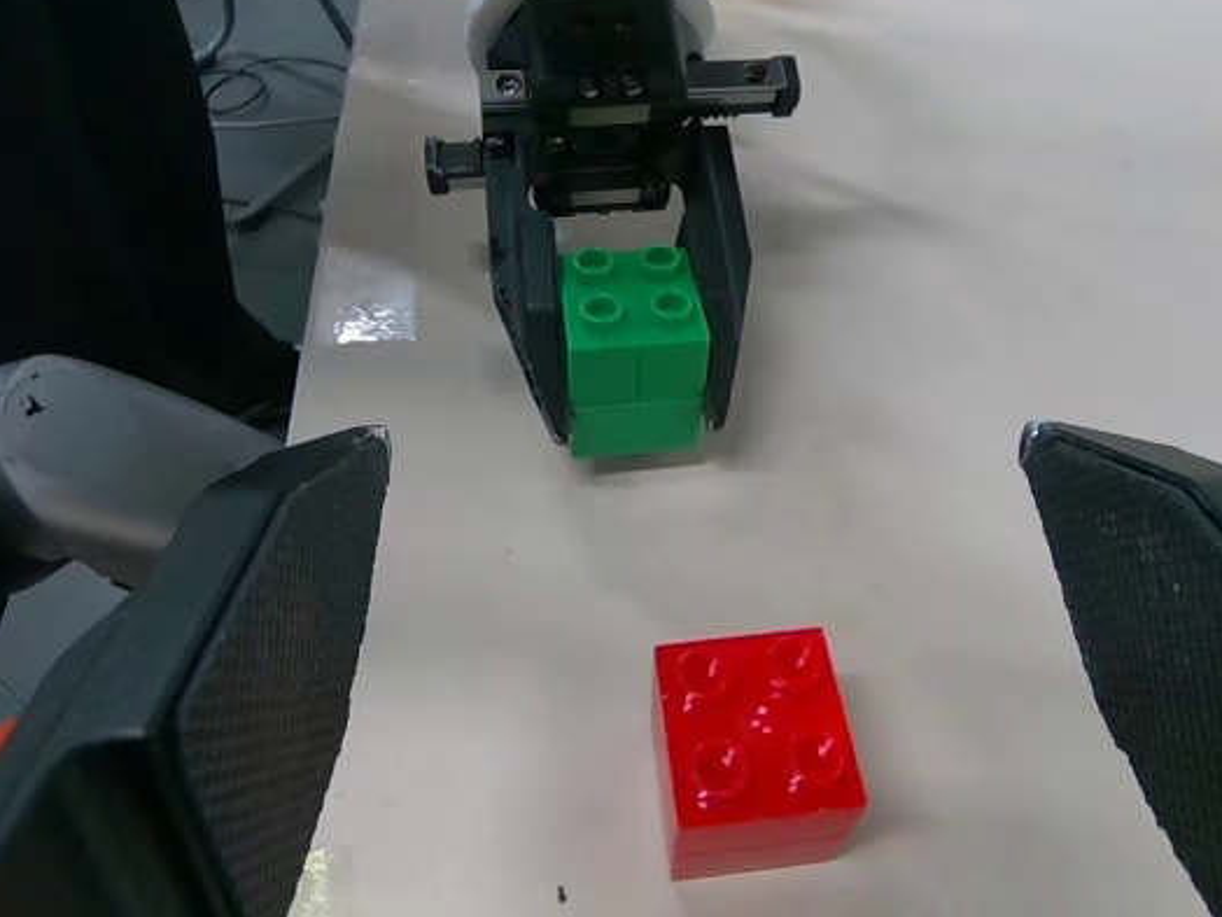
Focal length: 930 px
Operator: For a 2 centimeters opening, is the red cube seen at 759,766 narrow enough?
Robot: no
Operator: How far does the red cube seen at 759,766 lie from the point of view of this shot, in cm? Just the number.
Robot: 14.9
